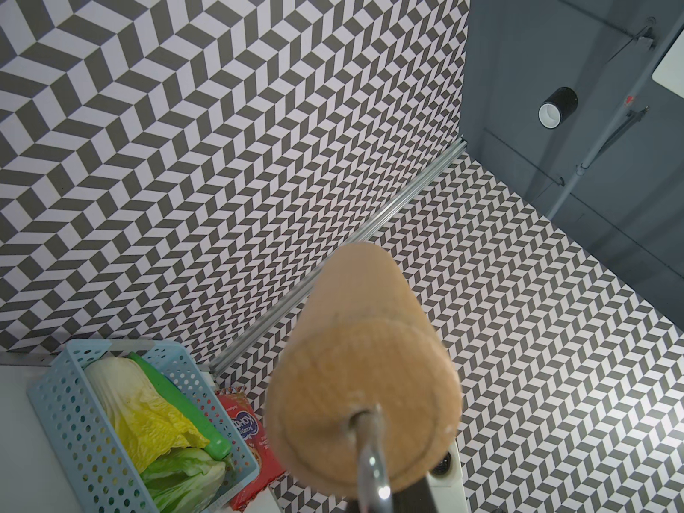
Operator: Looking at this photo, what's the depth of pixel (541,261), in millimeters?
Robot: Approximately 751 millimeters.
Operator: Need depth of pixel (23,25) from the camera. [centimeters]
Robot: It's about 28.1 centimeters away.
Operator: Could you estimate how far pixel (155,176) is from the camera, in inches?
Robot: I'd estimate 16.8 inches.
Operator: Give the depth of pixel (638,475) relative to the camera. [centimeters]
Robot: Close to 57.3 centimeters.
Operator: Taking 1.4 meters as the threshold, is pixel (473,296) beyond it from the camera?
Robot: No
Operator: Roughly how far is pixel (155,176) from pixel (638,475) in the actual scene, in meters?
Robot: Looks like 1.085 meters.
